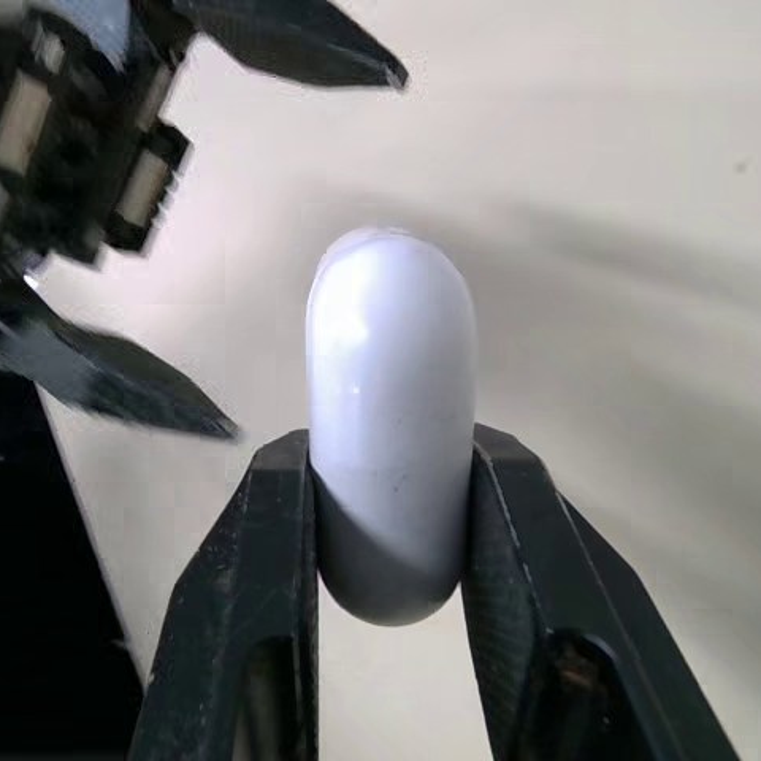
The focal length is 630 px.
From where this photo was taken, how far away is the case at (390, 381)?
0.071 m
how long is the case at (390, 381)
0.049 m
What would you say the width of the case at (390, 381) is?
0.020 m
